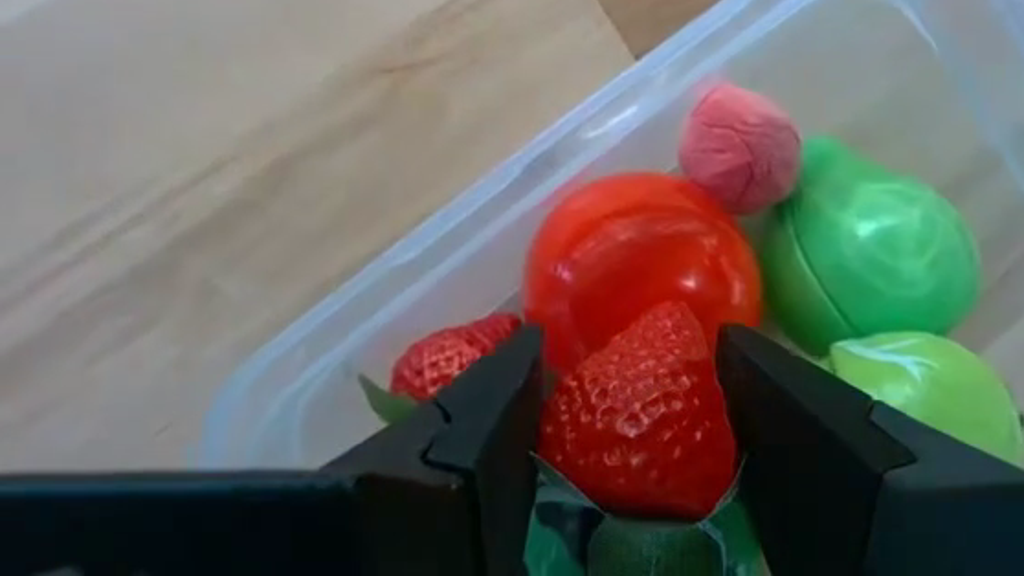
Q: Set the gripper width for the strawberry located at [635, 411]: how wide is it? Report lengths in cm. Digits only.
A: 2.7
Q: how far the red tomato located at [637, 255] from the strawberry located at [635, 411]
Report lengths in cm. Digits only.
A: 4.0
